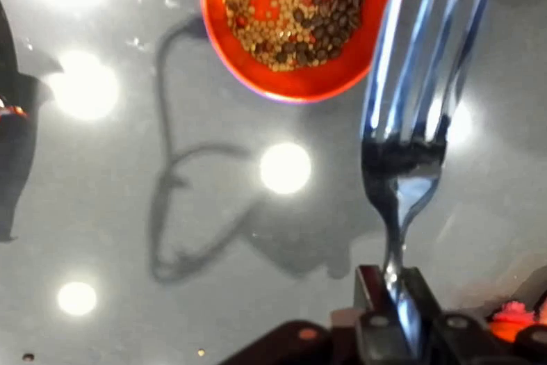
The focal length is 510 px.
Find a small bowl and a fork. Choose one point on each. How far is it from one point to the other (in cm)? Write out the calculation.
Small bowl: at (310, 84), depth: about 39.1 cm
Fork: at (402, 152), depth: about 15.1 cm
Gap across the image: about 10.0 cm
Depth gap = 39.1 - 15.1 = 24.0 cm
Straight-line distance = sqrt(gap across the image^2 + depth gap^2) = sqrt(10.0^2 + 24.0^2) = 26.0 cm
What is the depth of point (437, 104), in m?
0.145
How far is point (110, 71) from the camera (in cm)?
38.4
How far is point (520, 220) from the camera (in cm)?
53.9
